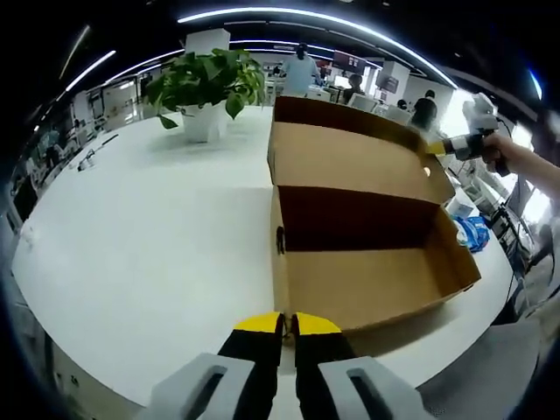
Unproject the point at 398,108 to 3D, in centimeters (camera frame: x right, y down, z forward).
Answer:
(178.1, -193.1, 213.8)

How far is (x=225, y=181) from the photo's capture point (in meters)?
0.348

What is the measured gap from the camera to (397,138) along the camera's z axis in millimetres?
287

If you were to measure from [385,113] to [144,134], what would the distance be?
10.622ft

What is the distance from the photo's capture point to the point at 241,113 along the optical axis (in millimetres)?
721

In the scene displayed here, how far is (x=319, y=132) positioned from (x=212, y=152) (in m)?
0.303

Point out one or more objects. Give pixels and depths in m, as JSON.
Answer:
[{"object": "white pot", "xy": [202, 125], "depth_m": 0.424}, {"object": "brown cardboard shoe box", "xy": [367, 280], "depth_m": 0.221}, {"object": "white table", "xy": [157, 245], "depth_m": 0.229}]

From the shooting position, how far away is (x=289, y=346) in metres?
0.162

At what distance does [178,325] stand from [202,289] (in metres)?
0.056

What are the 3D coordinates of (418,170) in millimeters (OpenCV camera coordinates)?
(248, -110, 276)

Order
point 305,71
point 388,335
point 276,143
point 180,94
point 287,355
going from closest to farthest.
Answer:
point 287,355 < point 388,335 < point 276,143 < point 180,94 < point 305,71

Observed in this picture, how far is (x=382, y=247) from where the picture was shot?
25.9cm

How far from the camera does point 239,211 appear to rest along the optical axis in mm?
298

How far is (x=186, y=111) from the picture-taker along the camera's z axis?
36.1 cm

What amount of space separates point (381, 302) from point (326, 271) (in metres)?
0.084

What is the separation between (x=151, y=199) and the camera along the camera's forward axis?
28.9 cm

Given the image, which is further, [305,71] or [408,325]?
[305,71]

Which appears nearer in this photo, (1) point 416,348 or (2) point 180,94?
(1) point 416,348
